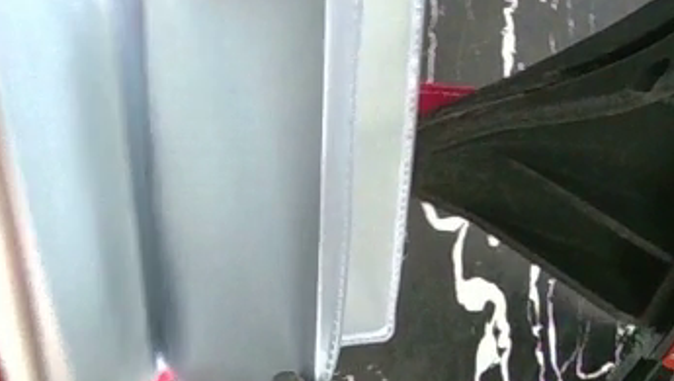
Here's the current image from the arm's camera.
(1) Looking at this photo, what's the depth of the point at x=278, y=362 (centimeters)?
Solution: The camera is separated from the point at x=278, y=362 by 14.2 centimeters.
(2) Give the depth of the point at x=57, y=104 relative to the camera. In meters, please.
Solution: The distance between the lens and the point at x=57, y=104 is 0.122 meters.
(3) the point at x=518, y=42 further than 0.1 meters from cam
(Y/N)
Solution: Y
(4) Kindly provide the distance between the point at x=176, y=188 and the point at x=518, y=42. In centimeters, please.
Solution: From the point at x=176, y=188 to the point at x=518, y=42 it is 16.7 centimeters.
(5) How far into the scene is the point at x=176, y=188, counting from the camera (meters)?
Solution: In camera coordinates, the point at x=176, y=188 has a depth of 0.146 meters.
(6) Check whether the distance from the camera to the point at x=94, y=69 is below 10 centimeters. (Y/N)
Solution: N
